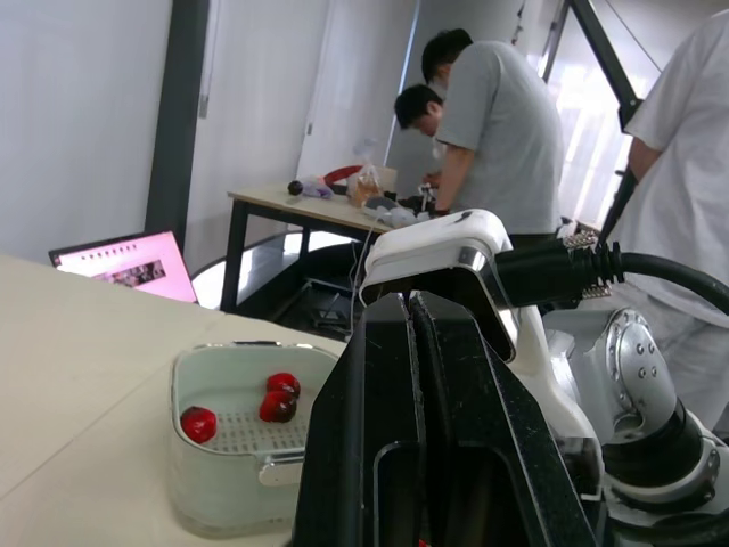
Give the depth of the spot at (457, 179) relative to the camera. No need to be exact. 114 centimetres
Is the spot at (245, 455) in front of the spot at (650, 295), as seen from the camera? Yes
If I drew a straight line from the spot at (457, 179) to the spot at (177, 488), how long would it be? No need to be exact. 99 centimetres
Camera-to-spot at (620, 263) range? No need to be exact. 12 centimetres
